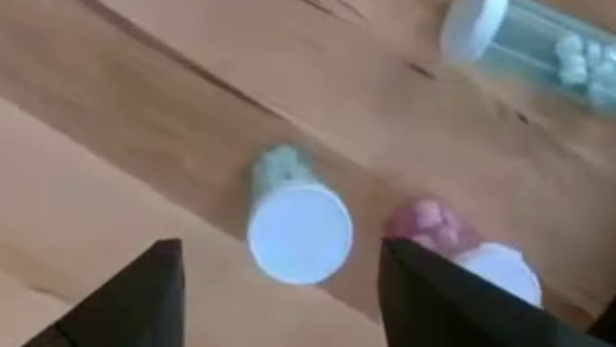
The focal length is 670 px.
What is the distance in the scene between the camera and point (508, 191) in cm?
24.0

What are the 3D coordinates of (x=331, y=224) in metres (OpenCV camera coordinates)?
(0.005, 0.013, 0.170)

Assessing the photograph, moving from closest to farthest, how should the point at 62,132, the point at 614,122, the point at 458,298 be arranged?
the point at 458,298 → the point at 62,132 → the point at 614,122

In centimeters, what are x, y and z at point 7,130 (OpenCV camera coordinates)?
(-10.2, -1.5, 21.4)

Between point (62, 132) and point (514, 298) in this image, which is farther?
point (62, 132)

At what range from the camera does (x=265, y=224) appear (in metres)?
0.17

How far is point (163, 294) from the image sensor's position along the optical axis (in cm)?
8.2

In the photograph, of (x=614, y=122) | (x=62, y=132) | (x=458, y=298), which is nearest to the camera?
(x=458, y=298)

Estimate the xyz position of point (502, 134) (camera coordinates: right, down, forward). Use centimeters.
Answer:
(6.5, -1.4, 23.5)

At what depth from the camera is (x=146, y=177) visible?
8.81 inches

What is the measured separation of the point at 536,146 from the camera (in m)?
0.24

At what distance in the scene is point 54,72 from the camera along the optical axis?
8.33 inches

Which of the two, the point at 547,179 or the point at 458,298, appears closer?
the point at 458,298

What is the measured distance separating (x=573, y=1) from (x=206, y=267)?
0.15 meters

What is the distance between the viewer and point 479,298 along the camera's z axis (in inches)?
3.31

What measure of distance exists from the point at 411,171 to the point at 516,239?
0.05 m

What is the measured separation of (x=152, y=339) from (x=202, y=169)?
0.497ft

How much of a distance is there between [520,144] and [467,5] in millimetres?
55

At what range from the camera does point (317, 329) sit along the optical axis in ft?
0.80

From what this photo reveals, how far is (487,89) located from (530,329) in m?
0.16

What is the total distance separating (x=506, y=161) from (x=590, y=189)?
32mm

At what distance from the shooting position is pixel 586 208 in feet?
0.80

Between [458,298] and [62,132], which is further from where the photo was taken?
[62,132]
